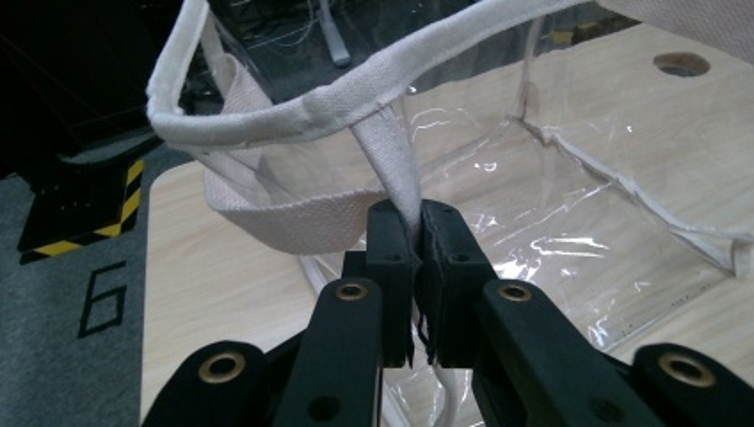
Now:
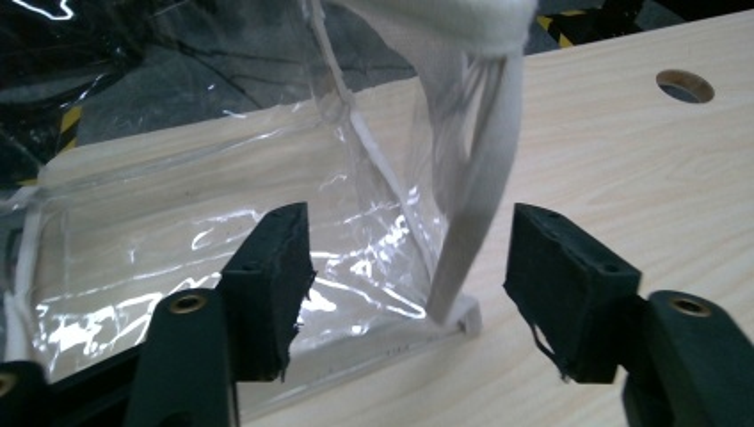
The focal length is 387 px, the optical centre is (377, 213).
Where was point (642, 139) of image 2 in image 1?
[645, 111]
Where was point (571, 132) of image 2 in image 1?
[579, 113]
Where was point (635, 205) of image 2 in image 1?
[642, 164]
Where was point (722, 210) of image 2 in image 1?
[724, 160]
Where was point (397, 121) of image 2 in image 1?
[427, 121]
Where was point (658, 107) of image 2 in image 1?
[660, 83]
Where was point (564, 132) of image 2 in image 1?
[573, 113]
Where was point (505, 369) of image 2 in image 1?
hidden
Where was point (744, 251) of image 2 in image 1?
[746, 191]
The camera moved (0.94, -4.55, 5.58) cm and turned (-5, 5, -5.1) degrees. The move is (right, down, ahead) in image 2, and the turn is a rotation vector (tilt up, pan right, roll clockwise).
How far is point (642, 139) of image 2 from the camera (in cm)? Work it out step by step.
Match in image 1: (645, 111)
Lens distortion: small
Corrected for the turn = (645, 111) rotated by (5, -5, 5.1) degrees = (612, 103)
Shift in y = 103 - 139 = -36 px
Pixels from centre = 103 - 213 = -110 px
Depth = (focal length * move down - pixels from centre * move ahead) / shift = (387 * (-4.55) - (-110) * 5.58) / (-36) = (-1760.85 - (-613.8)) / (-36) = -1147.05 / (-36) = 31.9 cm
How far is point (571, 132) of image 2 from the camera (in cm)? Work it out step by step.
Match in image 1: (579, 113)
Lens distortion: small
Corrected for the turn = (579, 113) rotated by (5, -5, 5.1) degrees = (551, 98)
Shift in y = 98 - 132 = -34 px
Pixels from centre = 98 - 213 = -115 px
Depth = (focal length * move down - pixels from centre * move ahead) / shift = (387 * (-4.55) - (-115) * 5.58) / (-34) = (-1760.85 - (-641.7)) / (-34) = -1119.15 / (-34) = 32.9 cm
